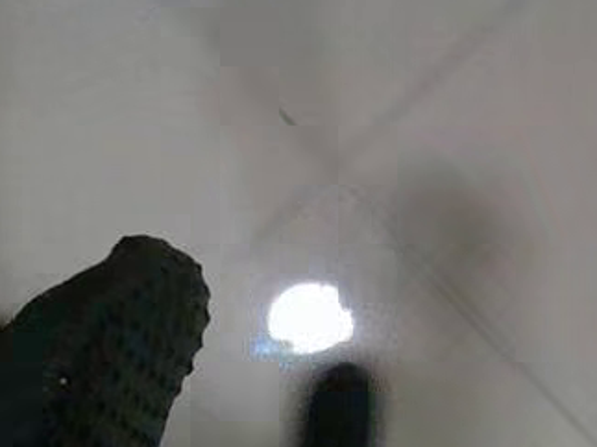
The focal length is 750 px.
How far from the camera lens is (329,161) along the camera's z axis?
0.631 m

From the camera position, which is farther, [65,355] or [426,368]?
[426,368]

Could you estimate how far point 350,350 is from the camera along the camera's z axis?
0.619 m

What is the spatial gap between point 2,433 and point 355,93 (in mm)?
586

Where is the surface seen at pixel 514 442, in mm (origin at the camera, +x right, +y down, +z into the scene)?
(177, 179, 598)

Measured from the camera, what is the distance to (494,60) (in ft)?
2.039

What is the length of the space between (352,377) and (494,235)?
0.167 metres

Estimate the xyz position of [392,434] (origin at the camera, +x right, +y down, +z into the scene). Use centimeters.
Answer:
(7.8, 17.3, 61.1)

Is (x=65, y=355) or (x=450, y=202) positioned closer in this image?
(x=65, y=355)

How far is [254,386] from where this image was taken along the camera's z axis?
0.627m

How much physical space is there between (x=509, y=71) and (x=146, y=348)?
1.918 feet

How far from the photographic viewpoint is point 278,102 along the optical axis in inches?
25.23

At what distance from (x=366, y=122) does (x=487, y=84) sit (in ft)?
0.353

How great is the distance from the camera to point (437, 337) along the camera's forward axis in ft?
2.002

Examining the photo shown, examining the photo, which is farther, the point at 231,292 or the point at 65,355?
the point at 231,292

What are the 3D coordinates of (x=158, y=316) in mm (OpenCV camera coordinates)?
(-16, 11, 93)

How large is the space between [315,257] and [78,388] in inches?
21.89

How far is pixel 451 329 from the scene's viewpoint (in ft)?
1.998

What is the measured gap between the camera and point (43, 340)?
3.14 inches

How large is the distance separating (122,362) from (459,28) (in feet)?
1.956

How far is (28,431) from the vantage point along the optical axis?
6.7 cm
